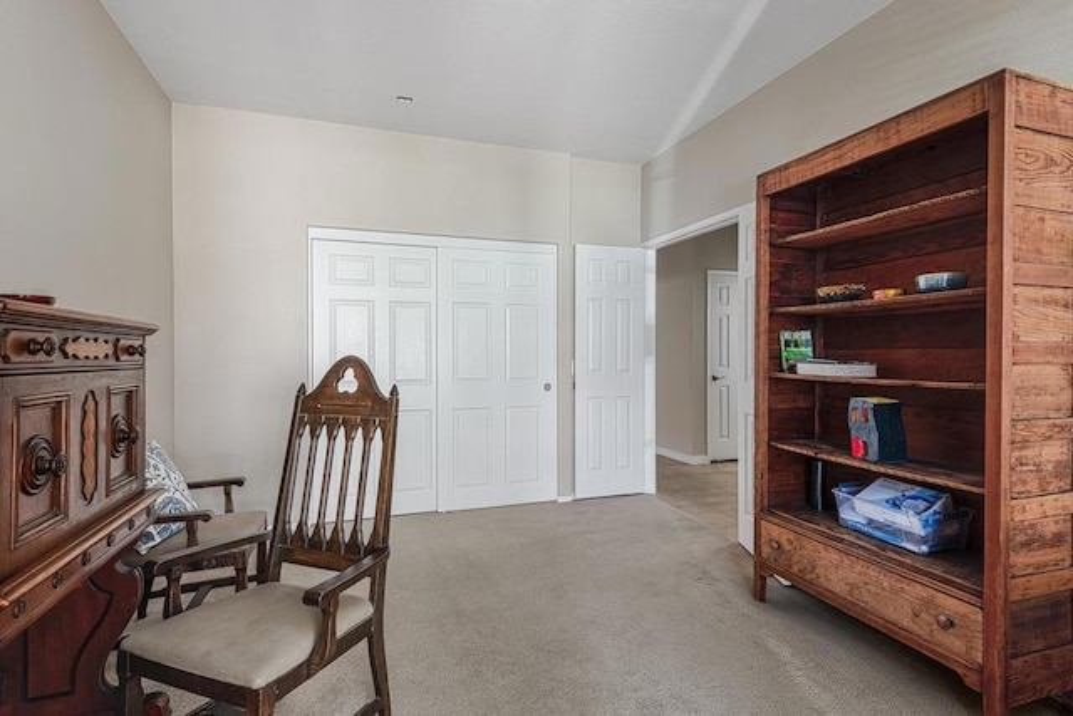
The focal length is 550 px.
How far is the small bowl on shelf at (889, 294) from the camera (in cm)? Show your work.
Endpoints: (871, 296), (903, 291)
Real size ≈ 13.3 cm
Size in the image = √((903 − 871)² + (296 − 291)²) = 32 px
Distance = focal length × real size ÷ size in the image = 550 × 13.3 ÷ 32 = 228.6 cm
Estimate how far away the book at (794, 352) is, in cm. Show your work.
Endpoints: (787, 330), (787, 371)
Real size ≈ 20.8 cm
Size in the image = 371 − 330 = 41 px
Distance = focal length × real size ÷ size in the image = 550 × 20.8 ÷ 41 = 279.0 cm
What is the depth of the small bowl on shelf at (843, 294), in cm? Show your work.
Endpoints: (815, 295), (866, 290)
Real size ≈ 23.0 cm
Size in the image = √((866 − 815)² + (295 − 290)²) = 51 px
Distance = focal length × real size ÷ size in the image = 550 × 23.0 ÷ 51 = 248.0 cm
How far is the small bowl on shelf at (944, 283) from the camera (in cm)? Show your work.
Endpoints: (915, 283), (967, 279)
Real size ≈ 19.4 cm
Size in the image = √((967 − 915)² + (283 − 279)²) = 52 px
Distance = focal length × real size ÷ size in the image = 550 × 19.4 ÷ 52 = 205.2 cm
